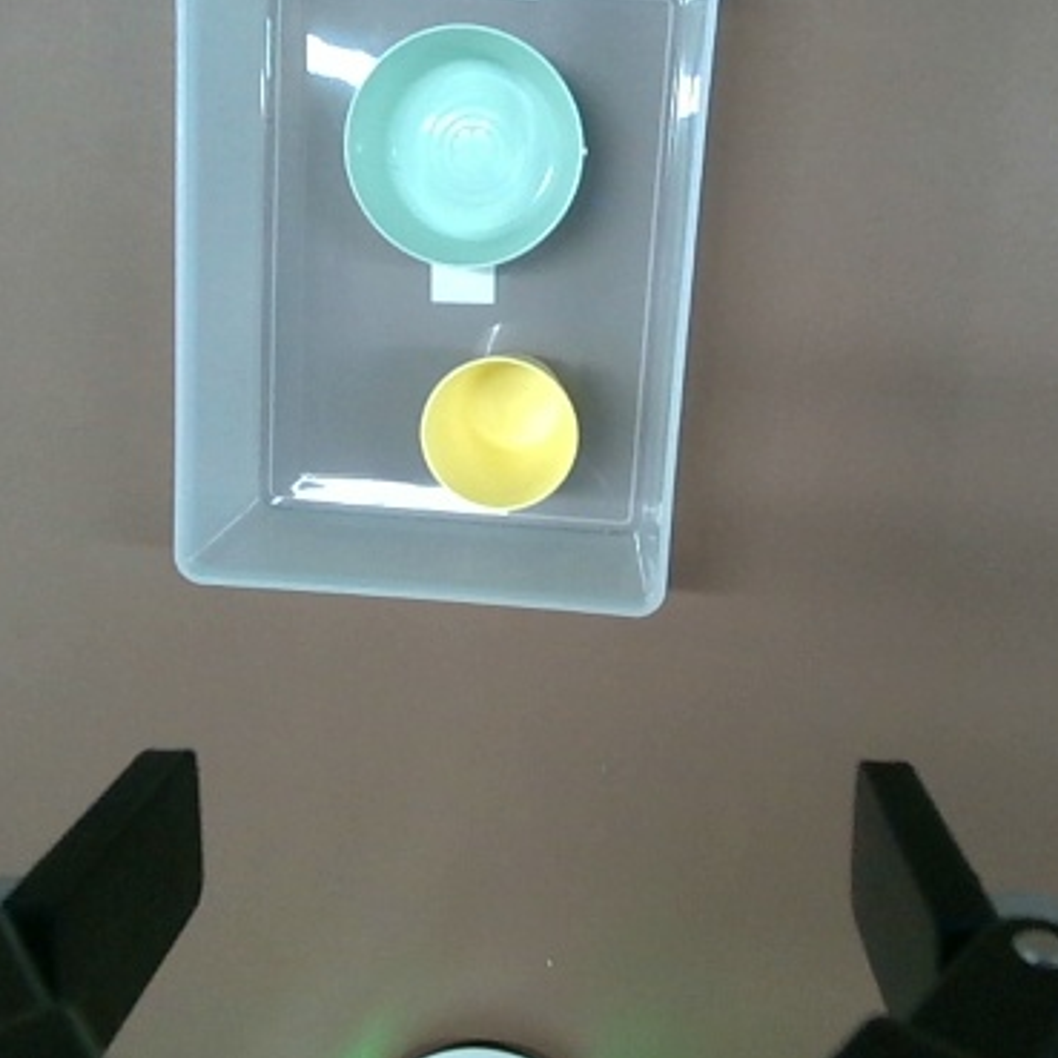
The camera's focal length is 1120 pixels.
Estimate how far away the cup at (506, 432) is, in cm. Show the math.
Physical size: about 7.9 cm
Endpoints: (420, 432), (577, 432)
Size in pixels = 577 - 420 = 157 px
Distance from the camera = focal length * physical size / size in pixels = 1120 * 7.9 / 157 = 56.4 cm
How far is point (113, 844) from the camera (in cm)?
12.5
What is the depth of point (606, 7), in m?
0.59
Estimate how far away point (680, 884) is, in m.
0.67
